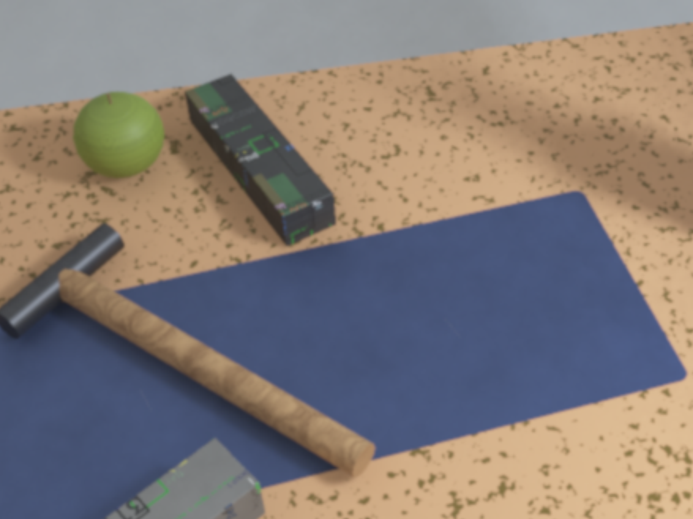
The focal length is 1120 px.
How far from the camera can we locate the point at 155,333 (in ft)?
2.687

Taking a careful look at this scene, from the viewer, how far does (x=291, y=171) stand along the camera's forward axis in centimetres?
91.1

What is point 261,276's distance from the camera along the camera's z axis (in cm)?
88.4

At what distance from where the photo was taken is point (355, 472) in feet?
2.452

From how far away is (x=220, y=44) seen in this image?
216.6cm

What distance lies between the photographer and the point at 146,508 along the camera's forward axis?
0.707m

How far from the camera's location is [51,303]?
858mm

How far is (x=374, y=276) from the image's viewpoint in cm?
87.8

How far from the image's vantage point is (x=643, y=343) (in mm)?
819

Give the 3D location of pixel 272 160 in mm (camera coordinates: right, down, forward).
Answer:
(-61, -82, 922)

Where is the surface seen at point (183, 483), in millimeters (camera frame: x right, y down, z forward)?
(-102, 141, 717)
